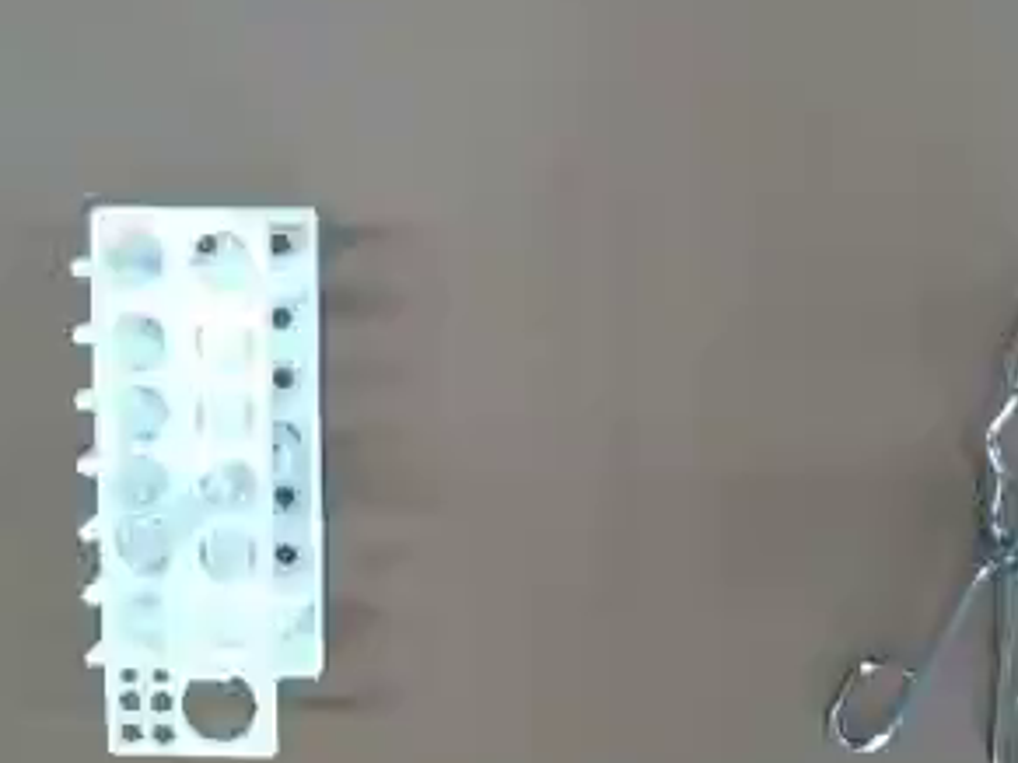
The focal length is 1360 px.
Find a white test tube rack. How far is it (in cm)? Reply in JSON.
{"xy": [197, 481], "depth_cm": 54.0}
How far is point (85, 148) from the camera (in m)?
0.615
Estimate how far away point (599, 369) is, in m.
0.626
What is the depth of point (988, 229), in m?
0.613
